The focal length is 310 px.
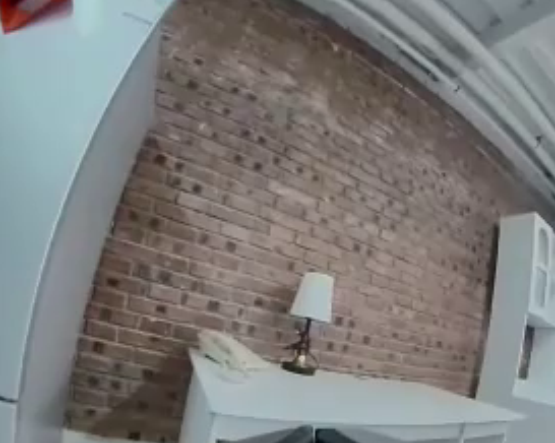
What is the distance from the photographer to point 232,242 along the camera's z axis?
116.4 centimetres

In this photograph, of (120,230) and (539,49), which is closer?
(120,230)

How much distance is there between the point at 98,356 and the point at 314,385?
0.737 meters

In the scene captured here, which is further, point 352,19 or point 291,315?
point 352,19

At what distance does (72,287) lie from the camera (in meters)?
0.655

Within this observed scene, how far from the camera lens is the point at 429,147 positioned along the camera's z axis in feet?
5.570

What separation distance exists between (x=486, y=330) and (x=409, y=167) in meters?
1.186

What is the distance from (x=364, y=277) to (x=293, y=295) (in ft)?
1.218

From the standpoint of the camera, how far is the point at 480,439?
81.3cm

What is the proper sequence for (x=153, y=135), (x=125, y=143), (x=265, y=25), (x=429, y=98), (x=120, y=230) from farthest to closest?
(x=429, y=98) → (x=265, y=25) → (x=153, y=135) → (x=120, y=230) → (x=125, y=143)

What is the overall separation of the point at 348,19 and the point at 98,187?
1.600m

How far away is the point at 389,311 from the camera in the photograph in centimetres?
137.6

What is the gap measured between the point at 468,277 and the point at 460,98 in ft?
3.719

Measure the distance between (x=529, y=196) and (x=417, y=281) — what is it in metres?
1.650

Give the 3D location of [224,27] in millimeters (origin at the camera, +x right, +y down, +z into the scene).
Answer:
(-248, -892, 1338)

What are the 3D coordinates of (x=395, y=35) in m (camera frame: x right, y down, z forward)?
(0.605, -1.029, 1.516)

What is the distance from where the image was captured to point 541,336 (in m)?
1.698

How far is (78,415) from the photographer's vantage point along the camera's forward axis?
0.831 m

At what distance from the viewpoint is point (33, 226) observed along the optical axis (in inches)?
16.82

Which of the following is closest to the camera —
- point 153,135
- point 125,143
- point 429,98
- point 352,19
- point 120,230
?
point 125,143

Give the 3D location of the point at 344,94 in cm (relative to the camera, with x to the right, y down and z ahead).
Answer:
(32.6, -65.0, 151.6)

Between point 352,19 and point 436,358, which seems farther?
point 352,19

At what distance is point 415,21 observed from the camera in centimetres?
151.3
